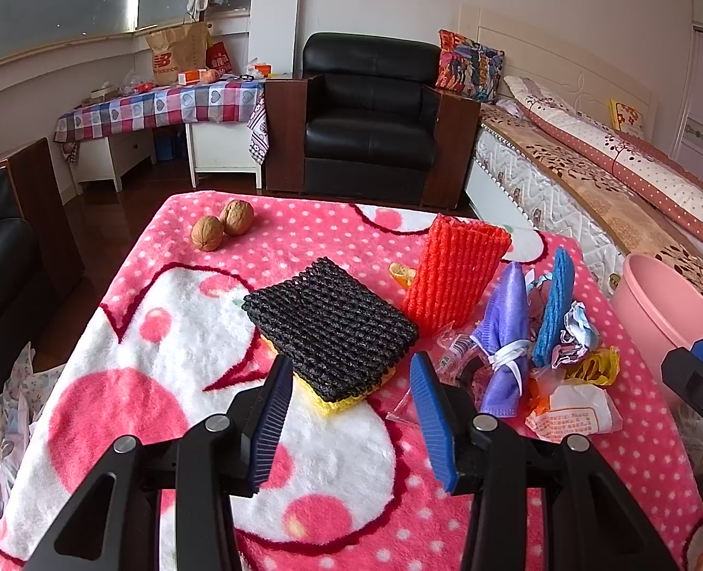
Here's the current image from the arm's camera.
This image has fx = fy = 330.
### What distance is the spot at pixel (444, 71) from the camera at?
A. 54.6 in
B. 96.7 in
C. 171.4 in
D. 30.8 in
A

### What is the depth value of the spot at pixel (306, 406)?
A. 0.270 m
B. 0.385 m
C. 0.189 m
C

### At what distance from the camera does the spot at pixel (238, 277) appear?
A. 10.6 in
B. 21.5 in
A

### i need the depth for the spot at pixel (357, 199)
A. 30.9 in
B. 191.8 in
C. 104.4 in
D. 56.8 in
D

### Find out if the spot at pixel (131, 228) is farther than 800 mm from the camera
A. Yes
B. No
A

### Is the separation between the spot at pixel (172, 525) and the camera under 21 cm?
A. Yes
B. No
A

